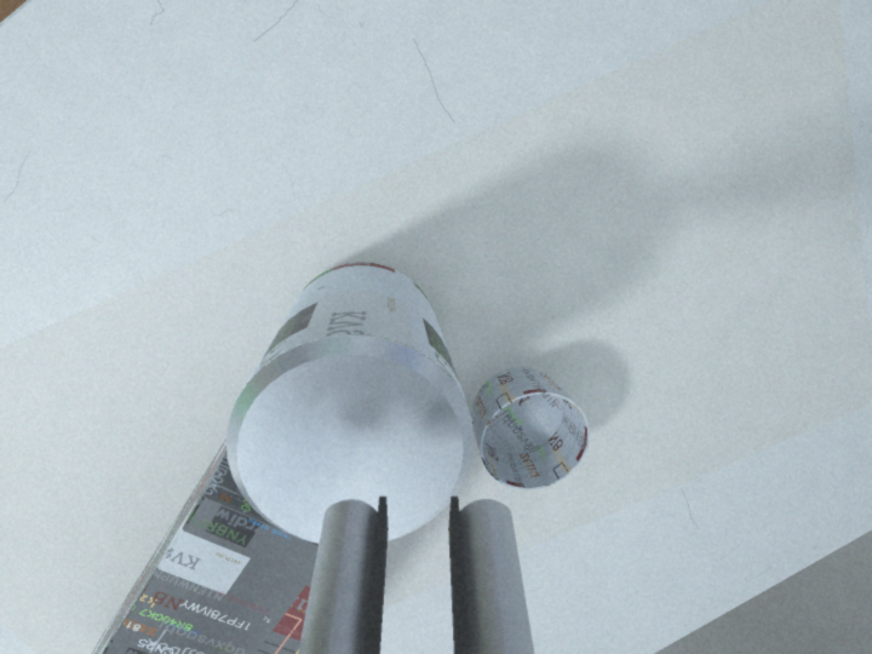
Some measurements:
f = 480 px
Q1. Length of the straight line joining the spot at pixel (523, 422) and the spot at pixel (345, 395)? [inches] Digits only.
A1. 6.1

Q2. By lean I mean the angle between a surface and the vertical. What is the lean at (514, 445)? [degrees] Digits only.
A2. 90

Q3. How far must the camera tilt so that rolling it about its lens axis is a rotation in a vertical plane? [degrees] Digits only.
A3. 70

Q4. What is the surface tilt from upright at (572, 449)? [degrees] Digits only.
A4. 2

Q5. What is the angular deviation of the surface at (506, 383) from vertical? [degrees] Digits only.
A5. 4

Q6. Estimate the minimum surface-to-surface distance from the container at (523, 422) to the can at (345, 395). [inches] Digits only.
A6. 1.2

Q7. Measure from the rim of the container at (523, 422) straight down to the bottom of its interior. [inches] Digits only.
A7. 1.1

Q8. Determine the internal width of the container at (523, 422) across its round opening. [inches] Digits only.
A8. 2.1

